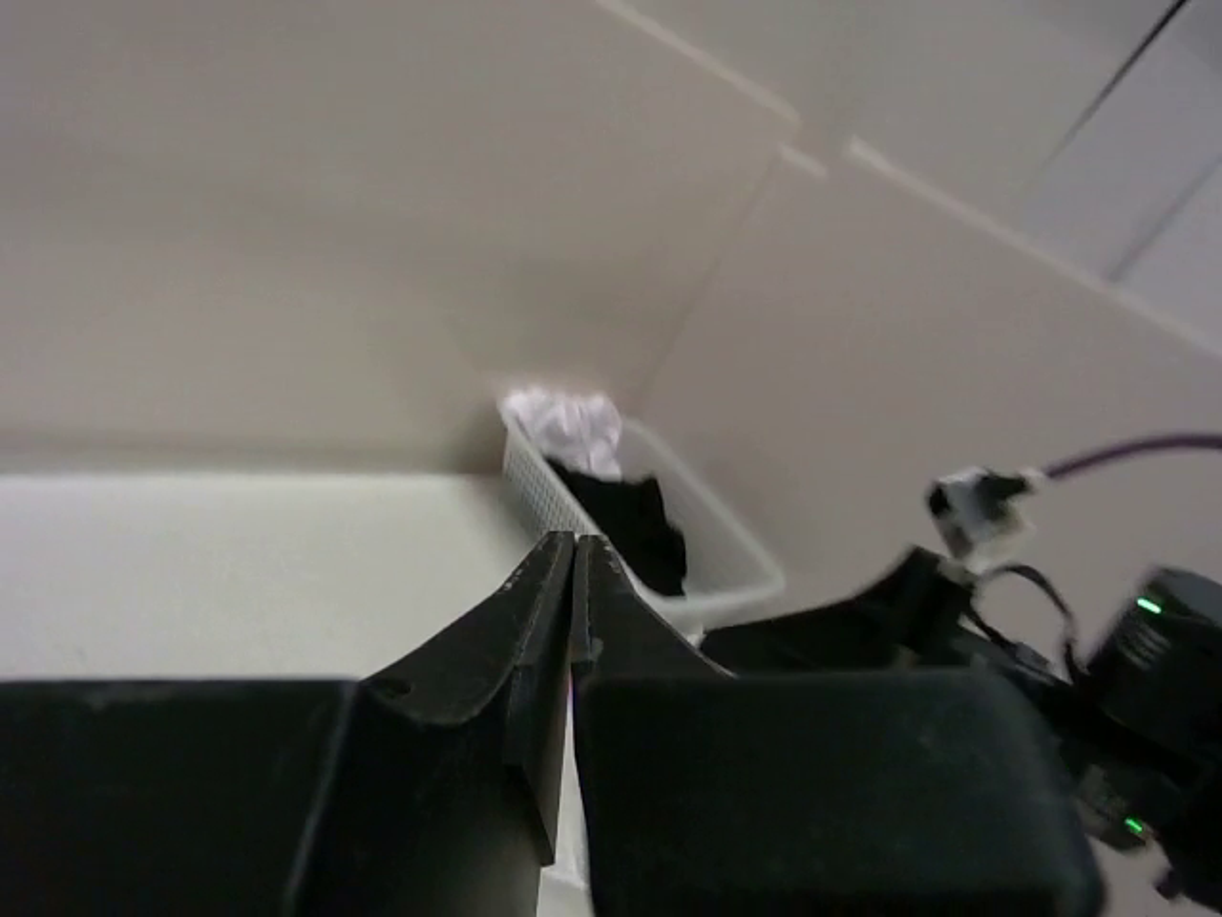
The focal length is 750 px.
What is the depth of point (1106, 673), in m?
0.31
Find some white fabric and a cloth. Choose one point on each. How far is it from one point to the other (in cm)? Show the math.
White fabric: at (575, 430), depth ≈ 97.8 cm
Cloth: at (625, 507), depth ≈ 97.9 cm
Gap in the image plane ≈ 11.9 cm
Depth gap = 97.9 − 97.8 = 0.1 cm
Straight-line distance = √(gap in the image plane² + depth gap²) = √(11.9² + 0.1²) = 11.9 cm
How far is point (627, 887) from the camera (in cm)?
2.8
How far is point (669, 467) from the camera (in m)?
1.03
